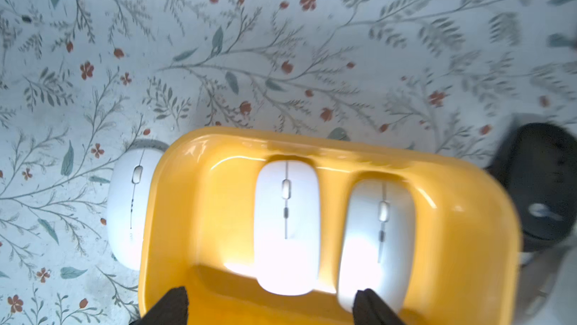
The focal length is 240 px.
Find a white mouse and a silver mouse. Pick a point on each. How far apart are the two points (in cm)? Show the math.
White mouse: at (285, 228), depth: about 20.0 cm
Silver mouse: at (376, 240), depth: about 19.3 cm
Gap across the image: about 7.4 cm
Depth gap = 20.0 - 19.3 = 0.7 cm
Distance = sqrt(gap across the image^2 + depth gap^2) = sqrt(7.4^2 + 0.7^2) = 7.4 cm
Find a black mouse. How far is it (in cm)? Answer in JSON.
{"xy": [544, 185], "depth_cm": 18.5}
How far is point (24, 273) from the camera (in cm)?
26.0
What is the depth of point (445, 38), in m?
0.211
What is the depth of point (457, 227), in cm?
18.9
